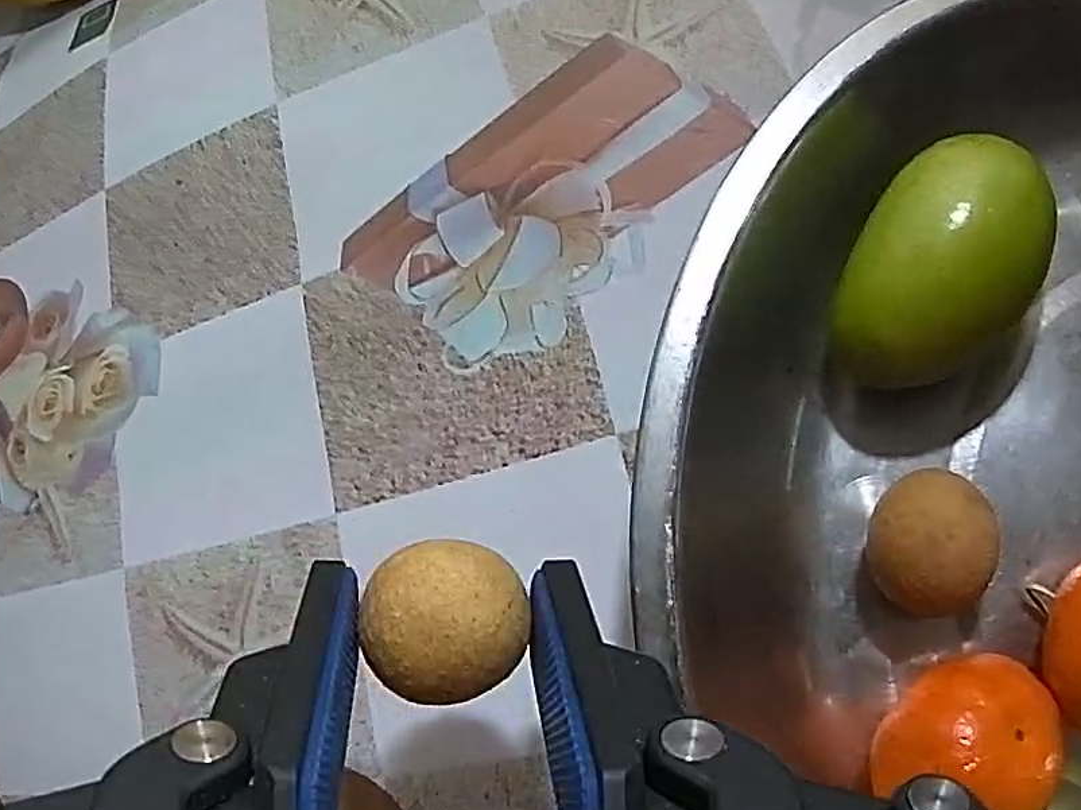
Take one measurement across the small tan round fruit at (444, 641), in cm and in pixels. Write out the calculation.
Physical size ≈ 2.4 cm
Edges: (444, 539), (444, 706)
Size in the image = 706 - 539 = 167 px
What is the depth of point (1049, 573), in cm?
12.7
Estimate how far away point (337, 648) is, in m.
0.094
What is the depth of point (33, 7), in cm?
32.7
